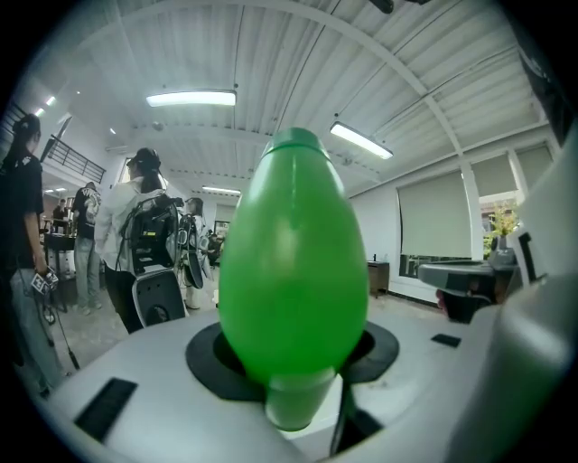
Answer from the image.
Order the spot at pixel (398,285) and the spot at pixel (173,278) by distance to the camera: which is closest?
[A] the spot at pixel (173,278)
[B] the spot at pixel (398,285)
[A]
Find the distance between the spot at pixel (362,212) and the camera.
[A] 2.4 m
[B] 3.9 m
[B]
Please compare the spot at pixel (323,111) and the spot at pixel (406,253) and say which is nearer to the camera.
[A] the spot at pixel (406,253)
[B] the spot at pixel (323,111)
[B]
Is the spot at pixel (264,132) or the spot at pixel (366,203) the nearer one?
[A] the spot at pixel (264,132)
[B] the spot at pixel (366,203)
[A]
